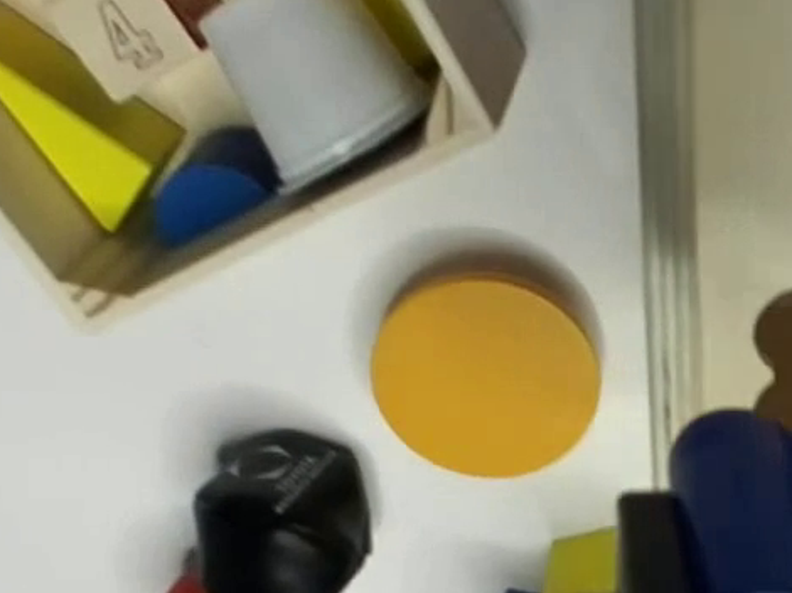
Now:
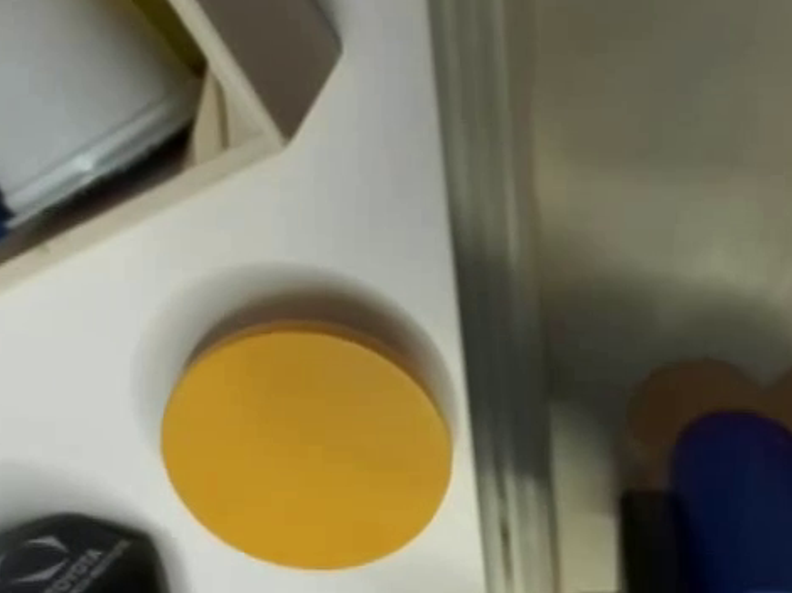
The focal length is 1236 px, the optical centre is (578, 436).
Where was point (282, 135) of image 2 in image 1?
[492, 124]
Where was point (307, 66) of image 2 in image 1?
[504, 69]
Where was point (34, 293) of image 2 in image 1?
[274, 248]
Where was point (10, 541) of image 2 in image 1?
[244, 449]
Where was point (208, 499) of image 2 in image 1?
[403, 417]
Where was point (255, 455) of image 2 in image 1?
[443, 380]
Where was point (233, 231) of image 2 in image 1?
[432, 199]
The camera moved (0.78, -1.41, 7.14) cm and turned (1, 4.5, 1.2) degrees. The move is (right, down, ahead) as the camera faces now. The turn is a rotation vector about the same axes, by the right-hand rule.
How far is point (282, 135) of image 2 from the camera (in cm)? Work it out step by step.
In image 1: (492, 124)
Lens distortion: small
Corrected for the turn = (492, 124) rotated by (-1, -4.5, -1.2) degrees = (388, 147)
Parallax in x = 388 - 282 = 106 px
Pixels from centre = 388 - 578 = -190 px
Depth = (focal length · move right - pixels from centre · move ahead) / parallax = (1236 · 0.78 - (-190) · 7.14) / 106 = (964.08 - (-1356.6)) / 106 = 2320.68 / 106 = 21.9 cm
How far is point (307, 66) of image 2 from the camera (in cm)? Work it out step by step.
In image 1: (504, 69)
Lens distortion: small
Corrected for the turn = (504, 69) rotated by (-1, -4.5, -1.2) degrees = (399, 92)
Parallax in x = 399 - 307 = 92 px
Pixels from centre = 399 - 578 = -179 px
Depth = (focal length · move right - pixels from centre · move ahead) / parallax = (1236 · 0.78 - (-179) · 7.14) / 92 = (964.08 - (-1278.06)) / 92 = 2242.14 / 92 = 24.4 cm
